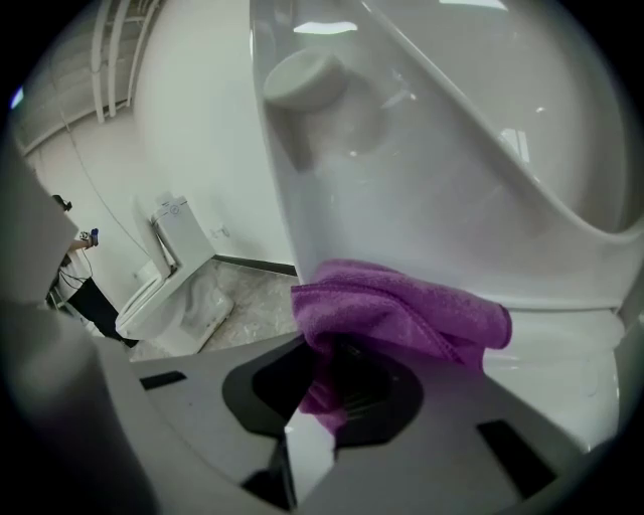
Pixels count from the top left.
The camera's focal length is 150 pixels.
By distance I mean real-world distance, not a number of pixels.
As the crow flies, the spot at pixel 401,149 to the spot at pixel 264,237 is 941 millimetres.
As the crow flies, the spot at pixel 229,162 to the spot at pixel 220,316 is 910 millimetres.
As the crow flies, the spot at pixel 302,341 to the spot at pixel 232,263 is 1635 millimetres.
